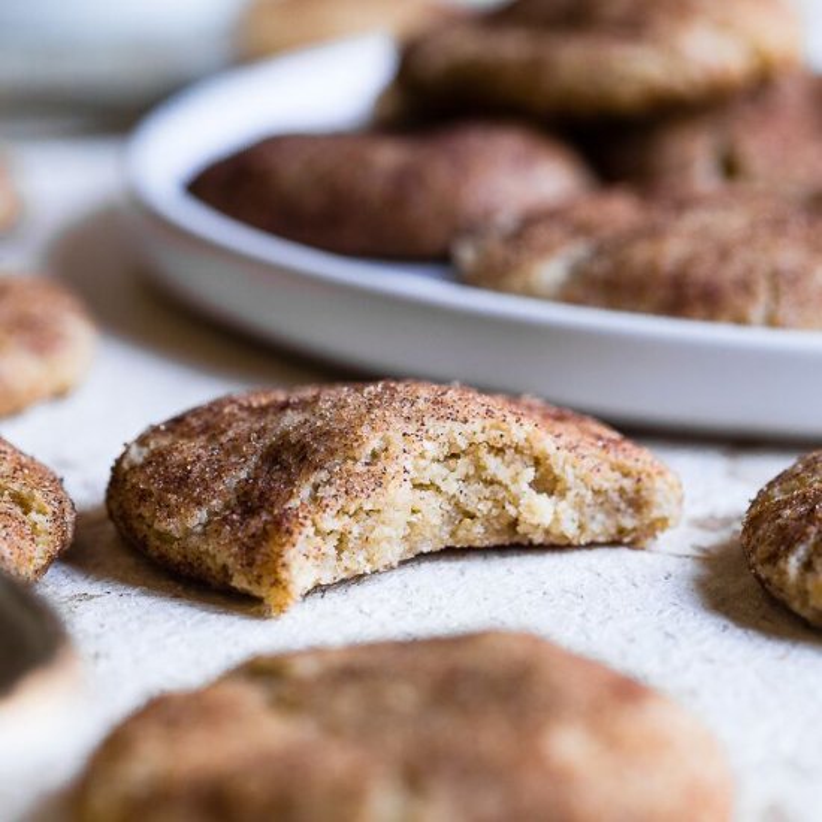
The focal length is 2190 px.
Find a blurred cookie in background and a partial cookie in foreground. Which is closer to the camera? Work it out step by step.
Blurred cookie in background: at (393, 184), depth ≈ 39.3 cm
Partial cookie in foreground: at (377, 481), depth ≈ 27.4 cm
Depths: 27.4 < 39.3
Answer: partial cookie in foreground
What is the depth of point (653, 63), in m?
0.394
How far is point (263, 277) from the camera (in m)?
0.365
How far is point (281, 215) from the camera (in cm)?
39.8
